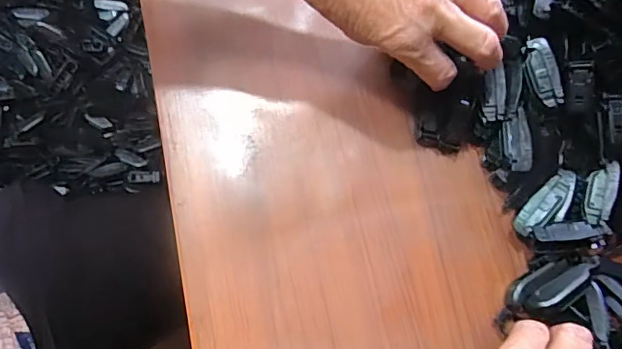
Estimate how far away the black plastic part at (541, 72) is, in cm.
33.6
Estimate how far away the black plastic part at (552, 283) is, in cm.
33.2
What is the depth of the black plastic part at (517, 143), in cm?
34.4
